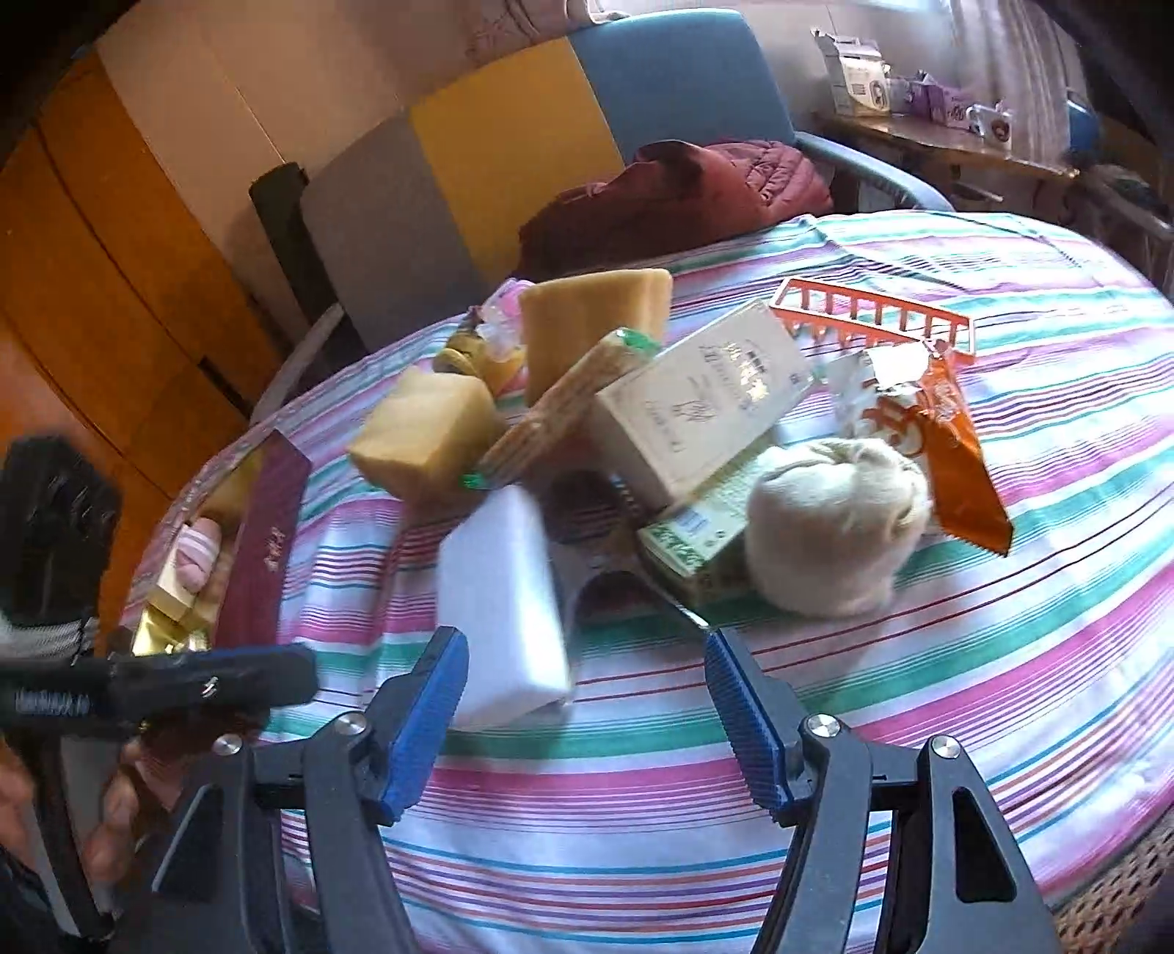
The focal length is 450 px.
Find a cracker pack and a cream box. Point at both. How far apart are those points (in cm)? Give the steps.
Cracker pack: at (565, 410), depth: about 20.1 cm
Cream box: at (698, 396), depth: about 18.8 cm
Gap across the image: about 5.8 cm
Depth gap = 20.1 - 18.8 = 1.3 cm
Straight-line distance = sqrt(gap across the image^2 + depth gap^2) = sqrt(5.8^2 + 1.3^2) = 5.9 cm
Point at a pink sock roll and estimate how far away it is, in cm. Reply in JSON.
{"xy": [197, 551], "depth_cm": 35.8}
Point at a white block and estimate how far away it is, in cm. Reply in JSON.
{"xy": [507, 609], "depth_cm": 17.5}
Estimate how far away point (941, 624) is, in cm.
14.2
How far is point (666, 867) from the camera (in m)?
0.125
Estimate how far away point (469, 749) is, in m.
0.182
